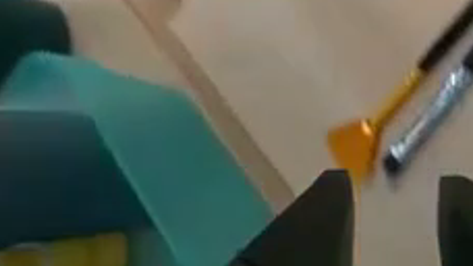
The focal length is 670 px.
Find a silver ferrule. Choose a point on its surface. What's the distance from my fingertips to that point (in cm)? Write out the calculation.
Where the fingertips would meet: pixel (396, 200), depth ≈ 11.0 cm
Silver ferrule: pixel (459, 80), depth ≈ 23.6 cm
Ahead = object depth - fingertip depth = 23.6 - 11.0 = 12.6 cm
Right of the fingertips ≈ 3.4 cm
Down from the fingertips ≈ -2.0 cm
Total distance = √(ahead² + right² + down²) = √(12.6² + 3.4² + (-2.0)²) = 13.2 cm
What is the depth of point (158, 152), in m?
0.249
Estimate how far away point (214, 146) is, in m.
0.284
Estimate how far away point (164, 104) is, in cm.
27.9
